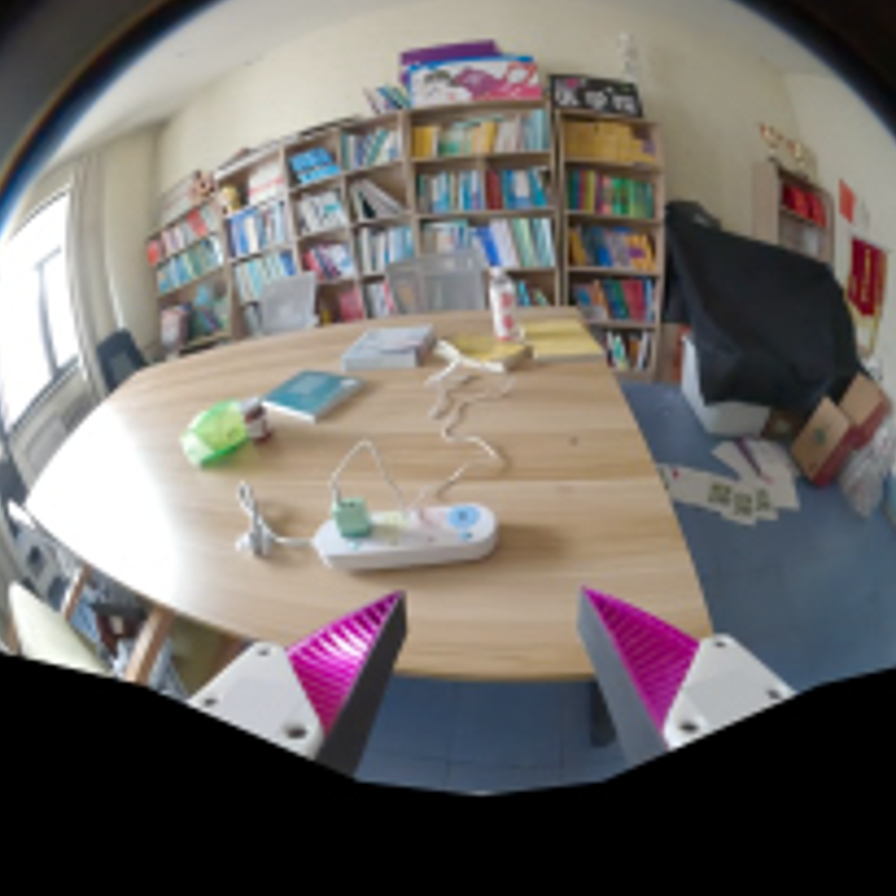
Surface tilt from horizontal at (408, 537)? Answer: 2°.
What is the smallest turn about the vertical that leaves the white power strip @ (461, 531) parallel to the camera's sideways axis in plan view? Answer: 2°.
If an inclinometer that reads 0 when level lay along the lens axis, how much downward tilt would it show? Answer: 36°.
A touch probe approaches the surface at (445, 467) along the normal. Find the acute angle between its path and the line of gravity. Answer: 0°.
